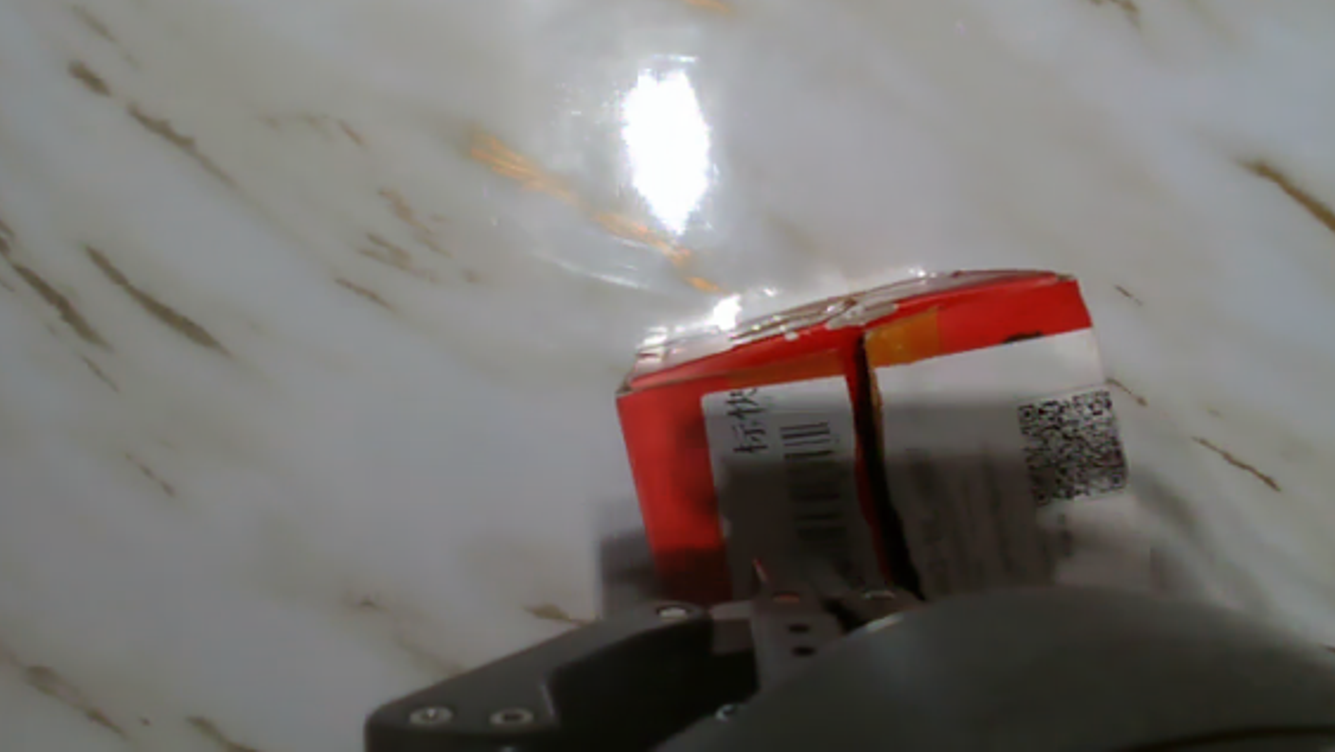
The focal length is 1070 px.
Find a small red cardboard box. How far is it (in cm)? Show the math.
Location: (876, 432)
Edges: (629, 453), (1114, 424)
Size in the image = √((1114 − 629)² + (453 − 424)²) = 486 px
Physical size ≈ 12.3 cm
Distance from the camera = focal length × physical size / size in the image = 1070 × 12.3 / 486 = 27.1 cm
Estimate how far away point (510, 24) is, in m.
0.42
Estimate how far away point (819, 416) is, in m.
0.27
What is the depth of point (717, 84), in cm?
41.5
